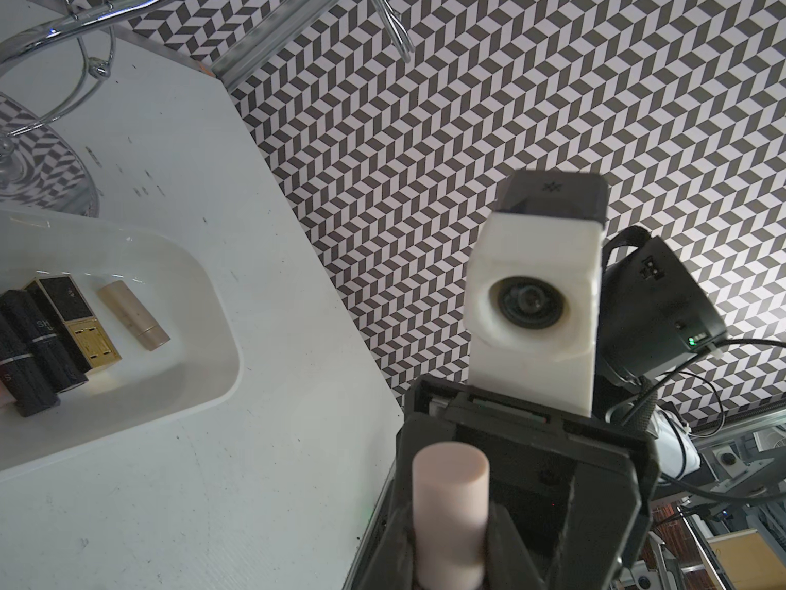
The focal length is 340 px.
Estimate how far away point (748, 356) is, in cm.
69.8
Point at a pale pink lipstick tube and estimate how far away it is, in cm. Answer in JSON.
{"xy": [449, 465], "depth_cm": 8.0}
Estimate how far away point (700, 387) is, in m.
0.728
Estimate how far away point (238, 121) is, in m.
0.648
